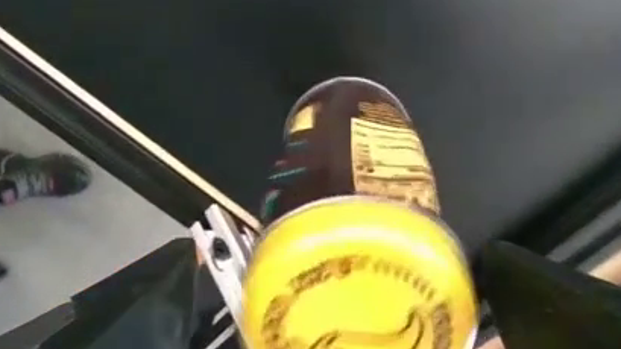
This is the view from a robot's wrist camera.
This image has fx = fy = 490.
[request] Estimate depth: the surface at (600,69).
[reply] 18.5 centimeters
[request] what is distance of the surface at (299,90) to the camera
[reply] 19.6 centimeters
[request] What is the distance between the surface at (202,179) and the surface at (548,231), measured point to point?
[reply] 15.2 centimeters
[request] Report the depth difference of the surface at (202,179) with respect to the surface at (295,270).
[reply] 12.2 centimeters
